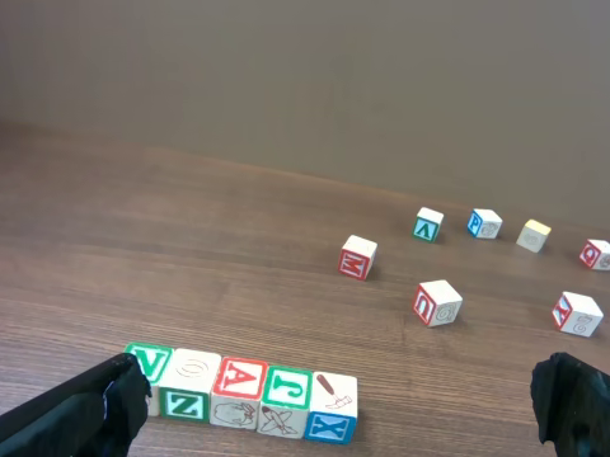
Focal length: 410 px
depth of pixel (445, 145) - 57 cm
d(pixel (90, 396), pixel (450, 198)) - 60 cm
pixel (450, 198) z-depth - 61 cm
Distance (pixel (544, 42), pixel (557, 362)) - 55 cm
